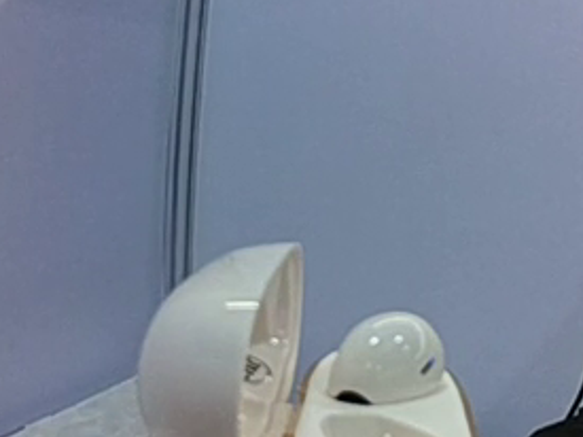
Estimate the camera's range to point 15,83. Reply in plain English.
73.7 cm, roughly.

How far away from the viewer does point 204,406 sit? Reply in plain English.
8.7 cm from the camera.

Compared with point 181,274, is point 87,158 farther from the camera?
No.

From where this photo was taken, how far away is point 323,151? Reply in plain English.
It's roughly 92.5 cm from the lens.

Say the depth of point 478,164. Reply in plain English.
Around 83.1 cm.

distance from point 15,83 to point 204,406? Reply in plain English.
Around 73.0 cm, point to point.

